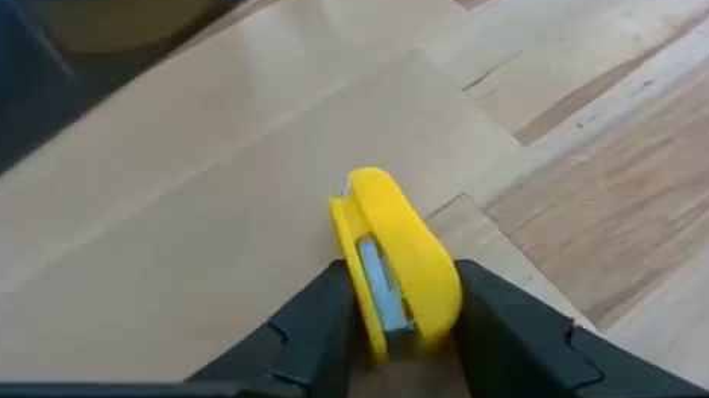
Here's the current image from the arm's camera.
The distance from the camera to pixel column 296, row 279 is 8.7 centimetres.
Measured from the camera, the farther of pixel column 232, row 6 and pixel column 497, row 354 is pixel column 232, row 6.
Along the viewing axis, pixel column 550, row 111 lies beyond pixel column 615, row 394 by 4.7 centimetres.
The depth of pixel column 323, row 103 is 10.7 centimetres.
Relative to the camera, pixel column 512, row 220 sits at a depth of 9.1 centimetres.
